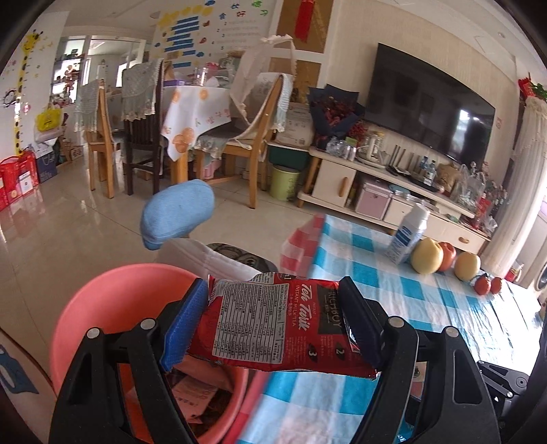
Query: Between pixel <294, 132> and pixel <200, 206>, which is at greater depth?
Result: Pixel <294, 132>
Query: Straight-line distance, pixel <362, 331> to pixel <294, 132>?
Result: About 1558 millimetres
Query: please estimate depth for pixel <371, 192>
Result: About 1310 millimetres
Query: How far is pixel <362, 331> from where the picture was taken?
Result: About 77 millimetres
